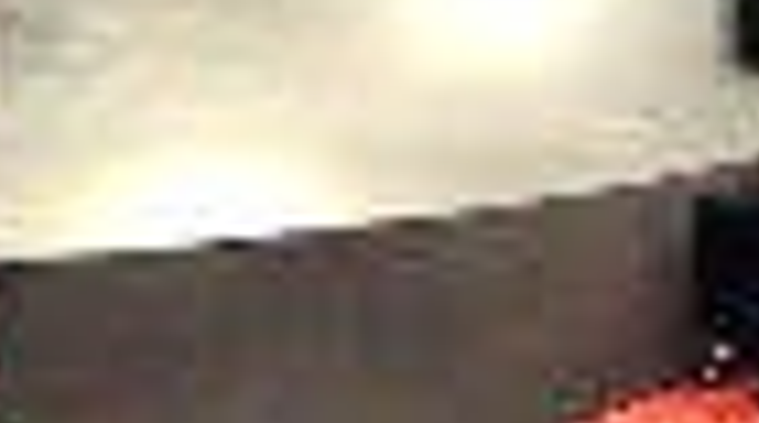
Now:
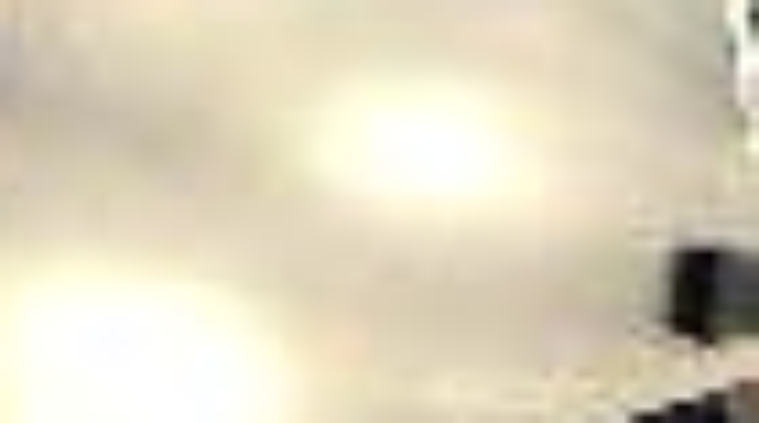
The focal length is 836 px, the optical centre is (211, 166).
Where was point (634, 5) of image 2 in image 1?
out of view
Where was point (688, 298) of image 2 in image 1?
out of view
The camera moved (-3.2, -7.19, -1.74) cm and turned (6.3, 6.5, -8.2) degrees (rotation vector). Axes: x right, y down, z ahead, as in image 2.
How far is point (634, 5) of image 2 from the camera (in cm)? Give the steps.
Match in image 1: out of view, so can't triangulate
Depth ≈ 39.8 cm
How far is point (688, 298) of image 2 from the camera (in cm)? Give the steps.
Match in image 1: out of view, so can't triangulate
Depth ≈ 46.6 cm
